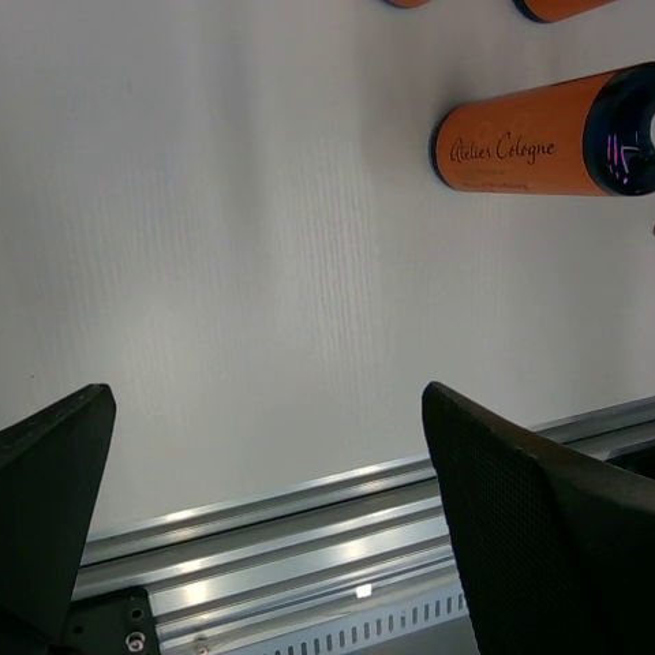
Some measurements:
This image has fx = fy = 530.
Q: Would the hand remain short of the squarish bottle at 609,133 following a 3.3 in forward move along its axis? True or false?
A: true
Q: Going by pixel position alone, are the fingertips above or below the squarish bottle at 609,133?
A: below
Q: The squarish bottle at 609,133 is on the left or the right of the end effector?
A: right
